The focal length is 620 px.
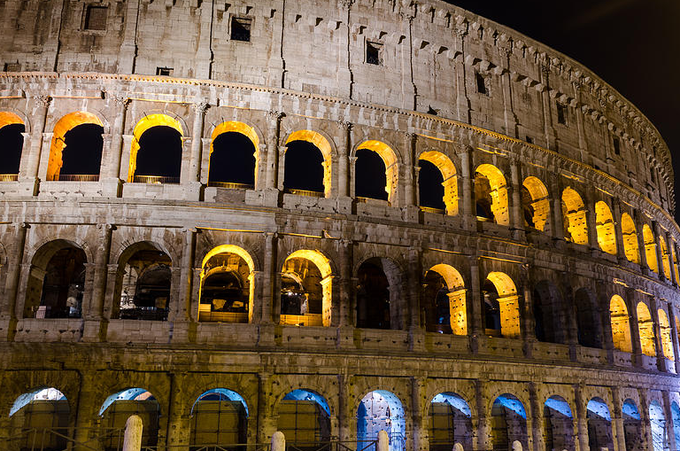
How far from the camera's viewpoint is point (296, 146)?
4198 centimetres

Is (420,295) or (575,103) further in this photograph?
(575,103)

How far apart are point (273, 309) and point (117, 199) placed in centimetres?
629

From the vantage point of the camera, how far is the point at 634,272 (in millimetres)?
29443

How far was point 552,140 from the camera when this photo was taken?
1112 inches

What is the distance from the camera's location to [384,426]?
22229mm

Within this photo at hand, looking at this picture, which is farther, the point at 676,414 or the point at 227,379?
the point at 676,414

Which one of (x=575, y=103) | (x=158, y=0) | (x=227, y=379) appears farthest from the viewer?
(x=575, y=103)

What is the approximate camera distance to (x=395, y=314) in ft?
74.1

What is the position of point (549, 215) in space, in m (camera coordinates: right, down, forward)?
(9.13, -0.42, 27.01)

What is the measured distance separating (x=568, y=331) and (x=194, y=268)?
1536 centimetres

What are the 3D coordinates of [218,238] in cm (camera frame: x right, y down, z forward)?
(-410, 45, 2111)

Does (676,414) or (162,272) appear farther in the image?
(676,414)

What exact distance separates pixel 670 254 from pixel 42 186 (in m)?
32.1

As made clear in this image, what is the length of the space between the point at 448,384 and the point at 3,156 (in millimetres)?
27672

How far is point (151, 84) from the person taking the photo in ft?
73.0

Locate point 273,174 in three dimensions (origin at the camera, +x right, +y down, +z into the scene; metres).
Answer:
(-2.36, -1.79, 22.14)

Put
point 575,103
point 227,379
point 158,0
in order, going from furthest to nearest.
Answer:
point 575,103
point 158,0
point 227,379

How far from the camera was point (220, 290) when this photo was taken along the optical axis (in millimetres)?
26272

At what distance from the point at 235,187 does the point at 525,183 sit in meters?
13.2

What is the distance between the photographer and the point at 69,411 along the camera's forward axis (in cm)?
2062

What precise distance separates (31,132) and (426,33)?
1565 centimetres

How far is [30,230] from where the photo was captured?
20.6m
